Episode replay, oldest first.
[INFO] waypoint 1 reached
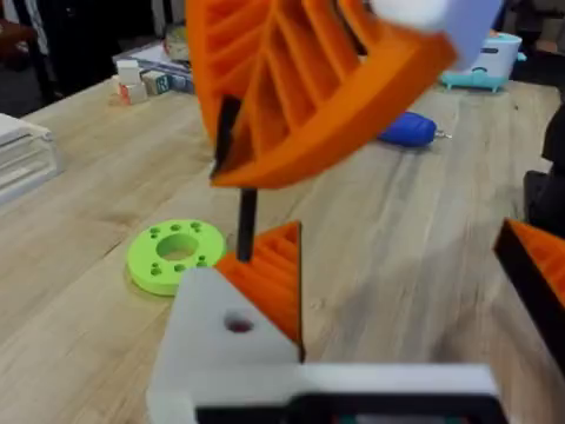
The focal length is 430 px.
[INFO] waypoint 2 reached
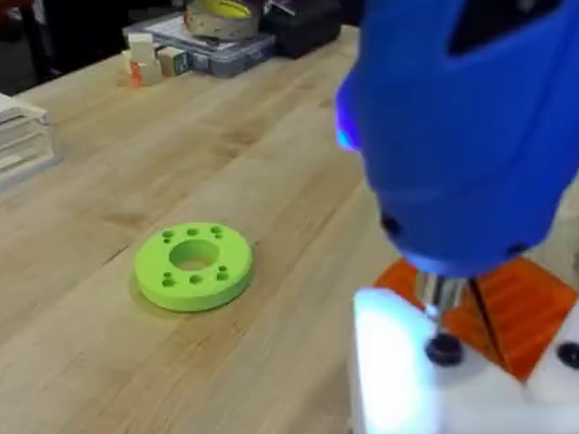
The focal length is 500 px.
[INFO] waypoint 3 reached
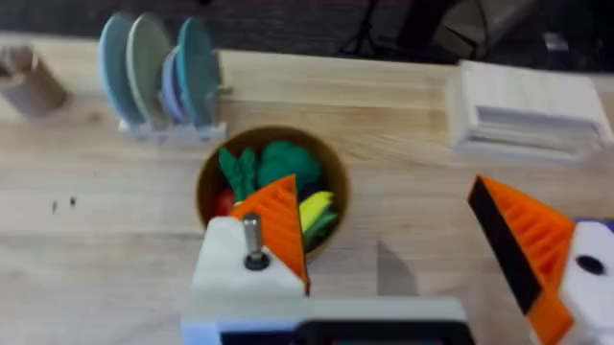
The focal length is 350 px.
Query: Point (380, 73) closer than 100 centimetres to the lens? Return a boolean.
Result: True
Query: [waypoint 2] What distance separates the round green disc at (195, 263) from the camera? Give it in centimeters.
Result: 41.3
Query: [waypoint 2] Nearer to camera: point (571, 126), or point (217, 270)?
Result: point (571, 126)
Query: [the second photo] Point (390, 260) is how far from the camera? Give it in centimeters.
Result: 42.7
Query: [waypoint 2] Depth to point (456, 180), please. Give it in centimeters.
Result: 7.9
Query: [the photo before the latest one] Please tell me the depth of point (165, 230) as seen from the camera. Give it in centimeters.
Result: 41.9
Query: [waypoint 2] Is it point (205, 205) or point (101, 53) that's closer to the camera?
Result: point (205, 205)
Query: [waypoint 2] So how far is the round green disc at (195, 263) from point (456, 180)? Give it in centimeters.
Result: 35.1
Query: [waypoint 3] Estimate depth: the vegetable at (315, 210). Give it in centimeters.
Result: 33.0
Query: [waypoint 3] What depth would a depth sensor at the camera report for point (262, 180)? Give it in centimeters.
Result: 32.3
